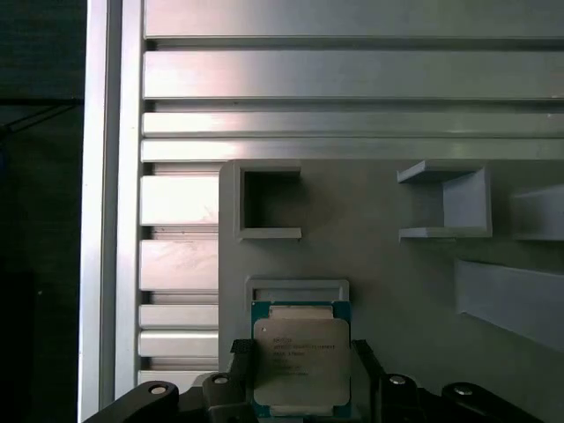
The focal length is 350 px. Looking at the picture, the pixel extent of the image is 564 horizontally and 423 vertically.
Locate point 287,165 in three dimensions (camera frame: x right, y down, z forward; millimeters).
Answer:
(4, -25, 173)

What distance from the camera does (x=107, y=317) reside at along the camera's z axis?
214 mm

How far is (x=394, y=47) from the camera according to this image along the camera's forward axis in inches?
8.82

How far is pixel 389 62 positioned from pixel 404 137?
0.05 m

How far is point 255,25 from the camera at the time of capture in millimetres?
222

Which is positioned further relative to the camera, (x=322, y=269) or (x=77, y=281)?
(x=77, y=281)

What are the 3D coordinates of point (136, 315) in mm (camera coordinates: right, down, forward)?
(-89, 62, 214)

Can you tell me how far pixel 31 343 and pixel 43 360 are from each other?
65mm

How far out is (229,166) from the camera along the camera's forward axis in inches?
8.34

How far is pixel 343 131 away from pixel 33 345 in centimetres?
121.2

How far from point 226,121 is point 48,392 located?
3.925 ft

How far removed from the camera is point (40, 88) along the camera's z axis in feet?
3.61

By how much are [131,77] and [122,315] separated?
0.15 metres

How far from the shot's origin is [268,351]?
151 millimetres

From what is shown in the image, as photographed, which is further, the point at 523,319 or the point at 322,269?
the point at 322,269

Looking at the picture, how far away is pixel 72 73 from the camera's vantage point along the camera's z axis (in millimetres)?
1101

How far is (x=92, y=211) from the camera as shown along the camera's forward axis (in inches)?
8.52

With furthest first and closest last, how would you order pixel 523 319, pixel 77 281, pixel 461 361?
1. pixel 77 281
2. pixel 461 361
3. pixel 523 319

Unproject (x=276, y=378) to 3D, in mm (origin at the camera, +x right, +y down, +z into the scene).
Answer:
(-2, 71, 150)

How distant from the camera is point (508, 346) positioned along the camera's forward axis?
0.676 ft

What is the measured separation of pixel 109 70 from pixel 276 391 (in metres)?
0.21

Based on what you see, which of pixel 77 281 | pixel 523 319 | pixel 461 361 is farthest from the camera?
pixel 77 281

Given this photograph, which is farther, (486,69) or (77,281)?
(77,281)
